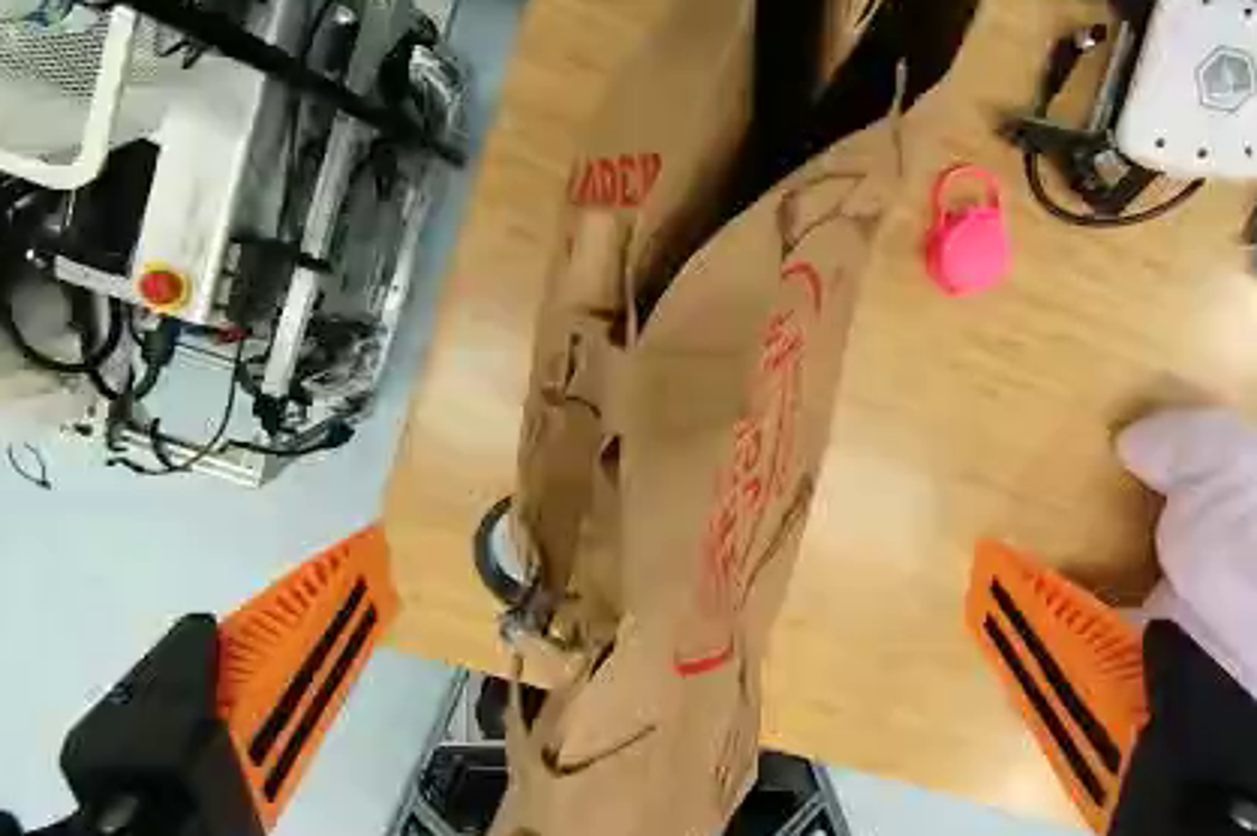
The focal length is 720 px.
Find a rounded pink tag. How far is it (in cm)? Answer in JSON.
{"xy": [966, 248], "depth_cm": 45.8}
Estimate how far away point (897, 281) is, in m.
0.487
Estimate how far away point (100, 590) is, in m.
1.185
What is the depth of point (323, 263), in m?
0.747
